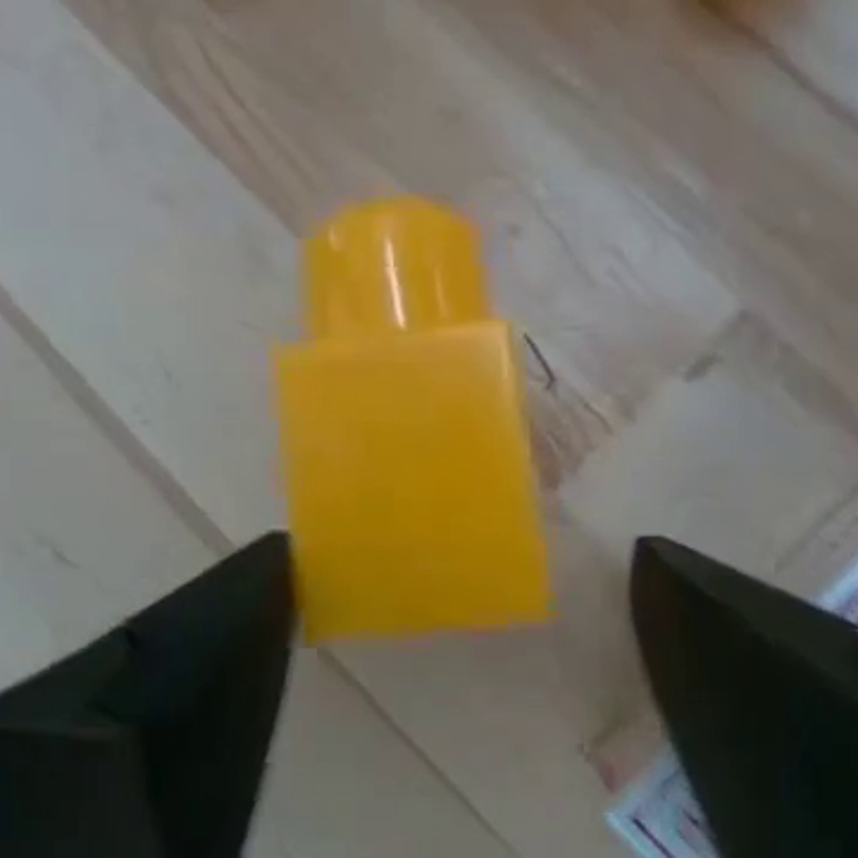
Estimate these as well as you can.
Is the breadth of the orange-yellow block smaller than 5 centimetres? (Y/N)
Y.
How far does the orange-yellow block lie from the point of view of this shot? Answer in cm.
~9.6 centimetres.
